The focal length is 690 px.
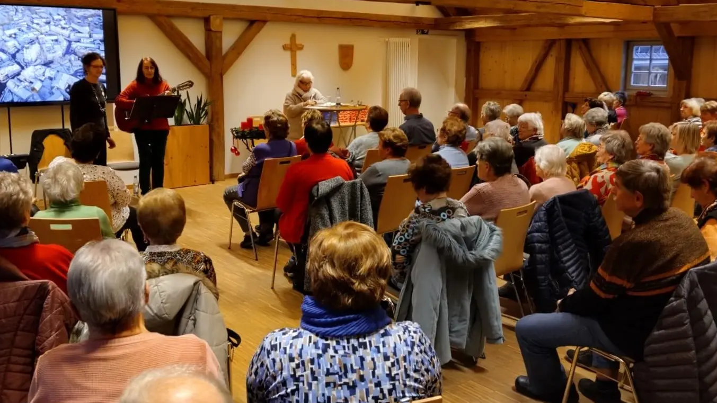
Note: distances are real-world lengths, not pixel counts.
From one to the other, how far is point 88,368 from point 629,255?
1961mm

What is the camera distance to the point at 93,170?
13.6 ft

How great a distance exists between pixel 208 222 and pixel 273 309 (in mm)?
2597

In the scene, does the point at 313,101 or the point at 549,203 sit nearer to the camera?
the point at 549,203

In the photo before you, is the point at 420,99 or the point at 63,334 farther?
the point at 420,99

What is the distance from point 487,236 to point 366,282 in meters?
1.49

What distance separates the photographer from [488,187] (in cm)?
391

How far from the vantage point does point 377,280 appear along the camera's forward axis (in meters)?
1.91

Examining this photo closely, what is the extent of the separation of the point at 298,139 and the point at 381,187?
3.33 m

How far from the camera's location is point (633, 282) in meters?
2.68

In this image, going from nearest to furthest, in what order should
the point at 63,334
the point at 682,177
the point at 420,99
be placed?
the point at 63,334, the point at 682,177, the point at 420,99

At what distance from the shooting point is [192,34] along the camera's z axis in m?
9.11

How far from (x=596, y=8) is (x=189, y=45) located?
5092 millimetres

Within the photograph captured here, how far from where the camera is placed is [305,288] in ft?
14.7

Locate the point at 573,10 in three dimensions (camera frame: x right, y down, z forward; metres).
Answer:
(2.54, -2.26, 8.27)

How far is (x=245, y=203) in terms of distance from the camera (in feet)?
17.3

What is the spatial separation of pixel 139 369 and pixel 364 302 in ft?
1.99

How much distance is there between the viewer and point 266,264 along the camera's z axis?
17.9 feet

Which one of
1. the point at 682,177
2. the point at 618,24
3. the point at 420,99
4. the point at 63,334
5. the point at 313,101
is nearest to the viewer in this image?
the point at 63,334

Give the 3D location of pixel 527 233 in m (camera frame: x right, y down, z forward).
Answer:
(0.95, 0.18, 3.93)

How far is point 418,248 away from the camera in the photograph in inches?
128

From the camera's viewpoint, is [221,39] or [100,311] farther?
[221,39]

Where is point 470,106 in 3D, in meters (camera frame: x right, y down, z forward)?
(2.00, -1.71, 12.47)
